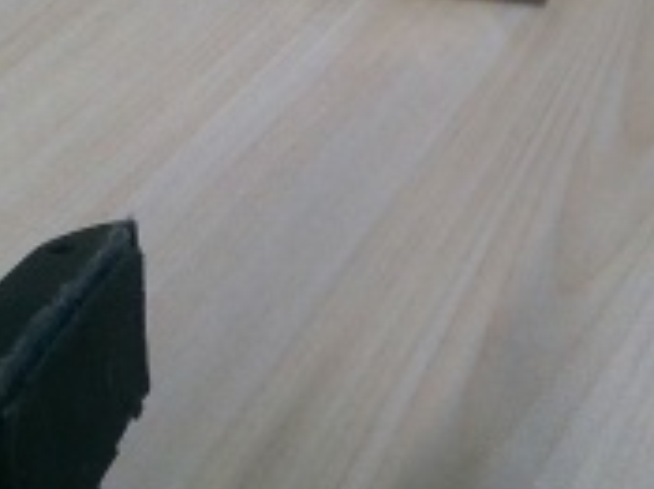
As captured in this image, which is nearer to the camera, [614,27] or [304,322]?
[304,322]

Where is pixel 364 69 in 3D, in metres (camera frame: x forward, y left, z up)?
(0.178, -0.008, 0.039)

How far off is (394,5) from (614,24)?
2.17 inches

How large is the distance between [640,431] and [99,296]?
10.3cm

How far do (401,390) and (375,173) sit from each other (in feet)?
0.151

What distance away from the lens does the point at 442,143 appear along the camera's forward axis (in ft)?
0.558

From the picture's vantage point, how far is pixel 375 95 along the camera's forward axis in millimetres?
175

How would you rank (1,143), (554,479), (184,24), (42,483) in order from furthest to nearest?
(184,24) → (1,143) → (554,479) → (42,483)

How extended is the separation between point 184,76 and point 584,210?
0.088m

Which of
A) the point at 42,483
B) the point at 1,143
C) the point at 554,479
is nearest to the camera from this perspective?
the point at 42,483

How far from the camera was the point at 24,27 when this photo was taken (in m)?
0.175

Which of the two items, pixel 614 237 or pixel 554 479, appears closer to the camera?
pixel 554 479

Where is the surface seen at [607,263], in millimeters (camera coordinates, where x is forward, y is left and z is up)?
(159, -56, -4)

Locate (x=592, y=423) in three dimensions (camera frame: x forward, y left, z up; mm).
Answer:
(141, -47, -32)

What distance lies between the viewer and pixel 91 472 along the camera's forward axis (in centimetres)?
8.1

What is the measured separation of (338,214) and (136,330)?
7.2 centimetres

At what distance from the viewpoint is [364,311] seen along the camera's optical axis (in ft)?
0.487

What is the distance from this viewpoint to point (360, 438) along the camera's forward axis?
0.448 feet

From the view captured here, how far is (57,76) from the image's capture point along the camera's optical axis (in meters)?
0.169

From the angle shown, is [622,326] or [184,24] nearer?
[622,326]

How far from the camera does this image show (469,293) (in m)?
0.152

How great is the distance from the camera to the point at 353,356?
0.144 metres

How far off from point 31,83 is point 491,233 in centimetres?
9.8
